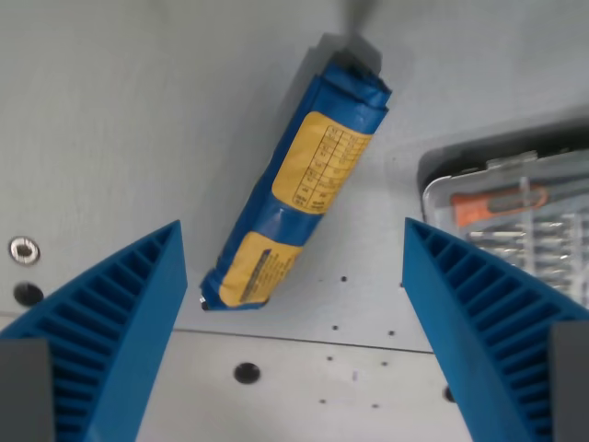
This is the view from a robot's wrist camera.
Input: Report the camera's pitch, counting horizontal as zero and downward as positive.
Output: 64 degrees.
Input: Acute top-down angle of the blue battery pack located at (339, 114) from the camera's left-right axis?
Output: 61 degrees.
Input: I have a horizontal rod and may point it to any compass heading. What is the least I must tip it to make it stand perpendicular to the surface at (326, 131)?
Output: 69 degrees.
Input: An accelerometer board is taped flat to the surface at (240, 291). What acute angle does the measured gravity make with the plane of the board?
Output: 85 degrees.
